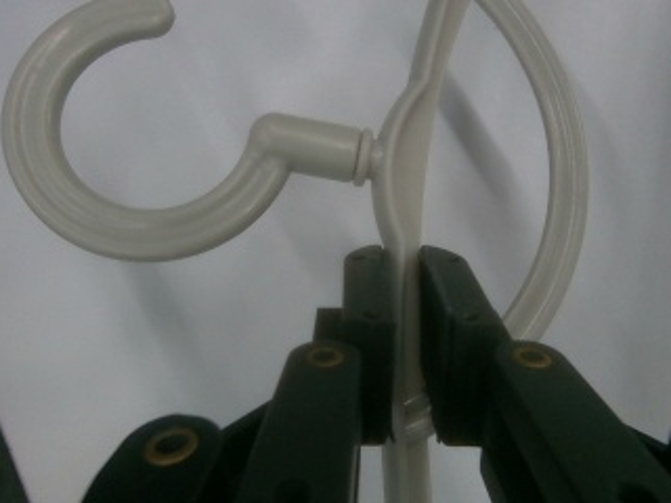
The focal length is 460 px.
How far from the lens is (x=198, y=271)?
16.3cm

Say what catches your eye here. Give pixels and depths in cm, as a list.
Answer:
- hook (34, 128): 8.2 cm

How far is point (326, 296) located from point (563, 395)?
0.333ft

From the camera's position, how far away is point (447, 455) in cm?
14.1

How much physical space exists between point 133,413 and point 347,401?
0.13m

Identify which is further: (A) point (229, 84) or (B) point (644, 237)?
(A) point (229, 84)

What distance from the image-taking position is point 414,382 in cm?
9.1

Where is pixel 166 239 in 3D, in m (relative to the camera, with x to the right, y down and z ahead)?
(-0.030, -0.002, 0.083)

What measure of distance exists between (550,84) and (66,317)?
176mm

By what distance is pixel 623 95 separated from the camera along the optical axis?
5.72 inches

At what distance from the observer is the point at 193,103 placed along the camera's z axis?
17.0 centimetres

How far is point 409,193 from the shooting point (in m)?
0.10

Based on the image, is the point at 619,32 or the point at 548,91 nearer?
the point at 548,91

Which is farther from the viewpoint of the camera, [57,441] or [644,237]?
[57,441]

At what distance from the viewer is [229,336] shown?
0.520 feet

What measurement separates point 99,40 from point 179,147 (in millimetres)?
84

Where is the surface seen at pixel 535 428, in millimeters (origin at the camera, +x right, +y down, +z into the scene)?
(24, 22, 54)

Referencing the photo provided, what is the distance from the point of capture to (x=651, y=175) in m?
0.14
